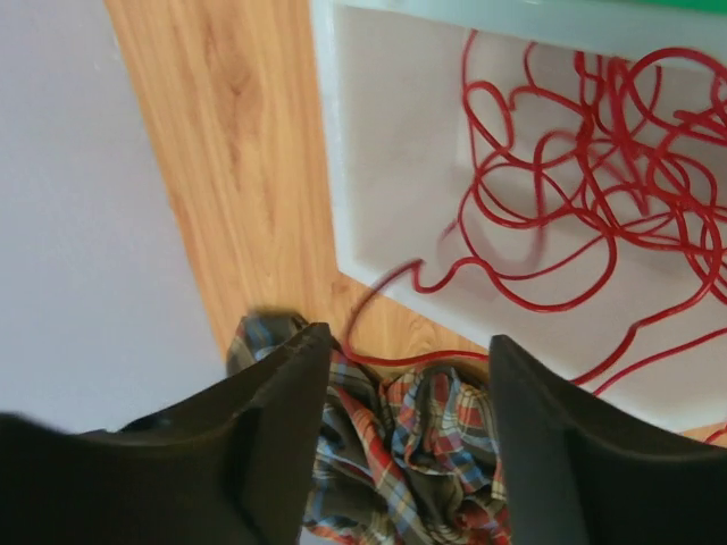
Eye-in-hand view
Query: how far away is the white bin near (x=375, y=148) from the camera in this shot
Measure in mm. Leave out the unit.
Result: 191
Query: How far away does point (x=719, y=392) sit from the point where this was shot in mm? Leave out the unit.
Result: 144
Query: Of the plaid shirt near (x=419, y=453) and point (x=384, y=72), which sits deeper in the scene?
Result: plaid shirt near (x=419, y=453)
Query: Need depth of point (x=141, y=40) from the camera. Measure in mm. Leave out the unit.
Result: 394
